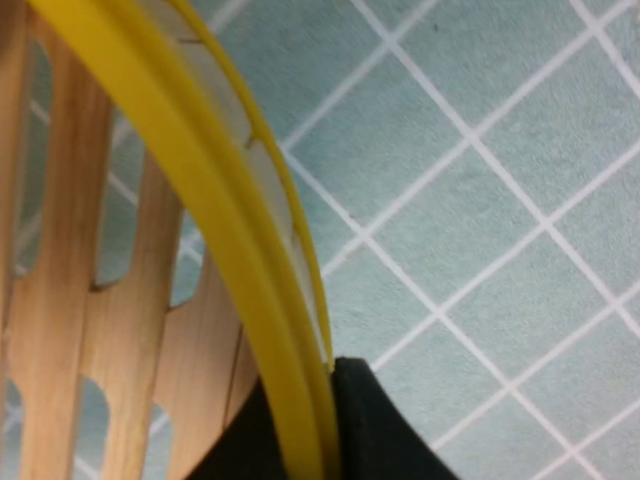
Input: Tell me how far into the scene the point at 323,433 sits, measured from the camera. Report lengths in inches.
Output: 3.2 inches
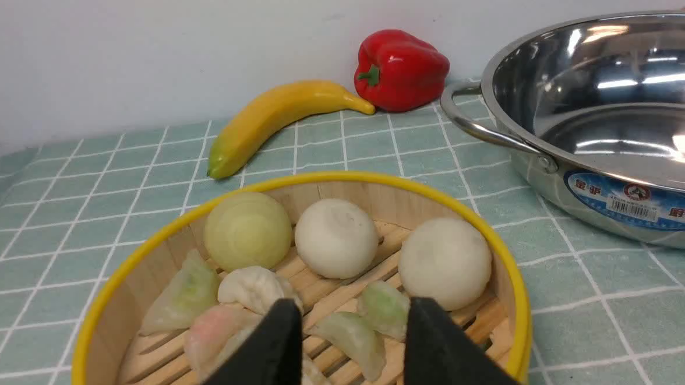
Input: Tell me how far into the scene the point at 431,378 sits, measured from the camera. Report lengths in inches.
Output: 3.6 inches
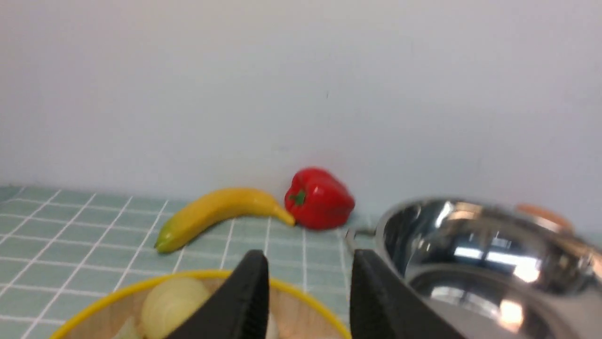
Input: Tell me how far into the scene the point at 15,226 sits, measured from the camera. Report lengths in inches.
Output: 18.8 inches
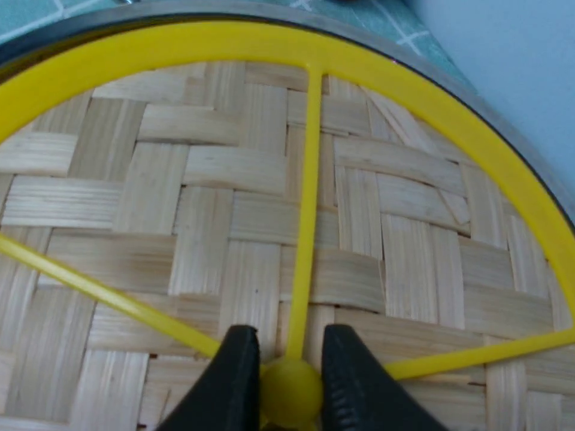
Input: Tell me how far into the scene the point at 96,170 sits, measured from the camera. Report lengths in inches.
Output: 5.7 inches
